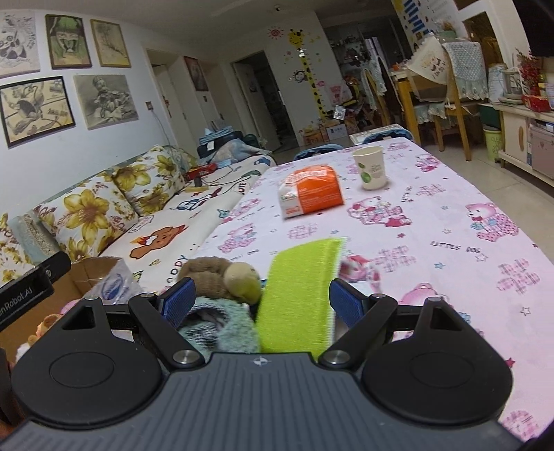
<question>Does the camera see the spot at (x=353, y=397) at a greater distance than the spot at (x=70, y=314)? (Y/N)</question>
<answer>N</answer>
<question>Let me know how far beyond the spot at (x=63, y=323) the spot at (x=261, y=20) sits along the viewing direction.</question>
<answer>277.3 cm</answer>
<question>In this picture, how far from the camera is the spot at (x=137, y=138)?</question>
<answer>176.1 cm</answer>
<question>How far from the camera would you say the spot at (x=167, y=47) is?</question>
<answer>225.3 cm</answer>
